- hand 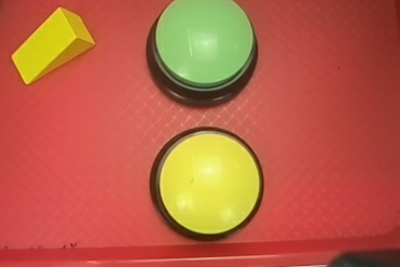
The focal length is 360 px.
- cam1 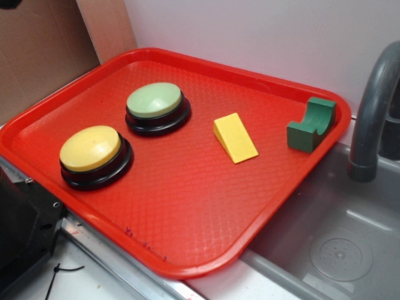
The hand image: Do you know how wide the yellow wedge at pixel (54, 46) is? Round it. 0.03 metres
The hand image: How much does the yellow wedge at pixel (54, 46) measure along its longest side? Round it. 0.07 metres
